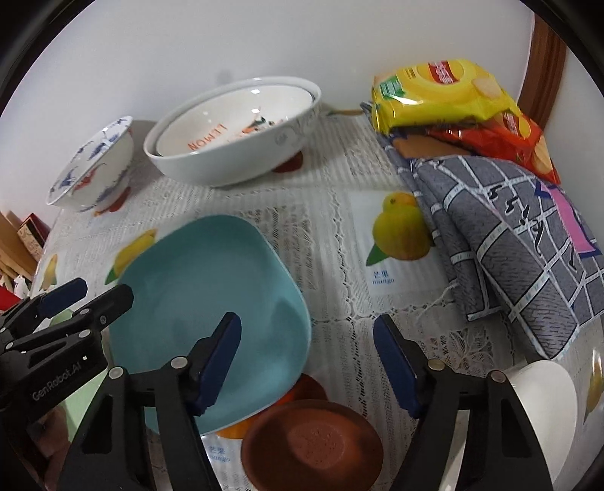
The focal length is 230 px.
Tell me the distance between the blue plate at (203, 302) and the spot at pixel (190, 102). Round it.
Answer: 26 cm
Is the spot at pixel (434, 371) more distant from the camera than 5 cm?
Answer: yes
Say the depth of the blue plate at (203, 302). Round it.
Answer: 15 cm
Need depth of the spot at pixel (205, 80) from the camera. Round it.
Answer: 24 cm
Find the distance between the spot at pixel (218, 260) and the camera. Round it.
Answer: 16 cm
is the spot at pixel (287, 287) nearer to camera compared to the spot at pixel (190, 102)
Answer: yes
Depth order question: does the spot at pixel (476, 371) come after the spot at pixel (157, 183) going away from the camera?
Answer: no
